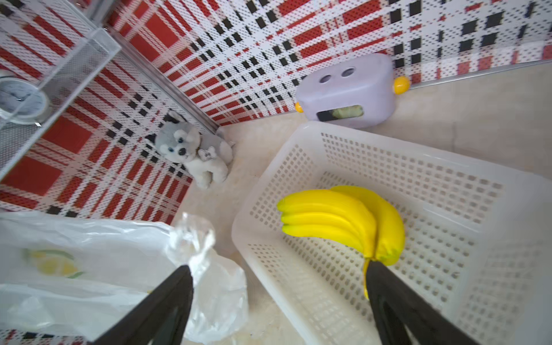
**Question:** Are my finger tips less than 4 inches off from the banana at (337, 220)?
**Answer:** no

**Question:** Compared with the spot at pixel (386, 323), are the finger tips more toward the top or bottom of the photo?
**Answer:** top

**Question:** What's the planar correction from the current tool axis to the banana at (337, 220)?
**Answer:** right 3.6 inches and down 4.6 inches

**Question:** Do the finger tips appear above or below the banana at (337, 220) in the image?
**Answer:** below

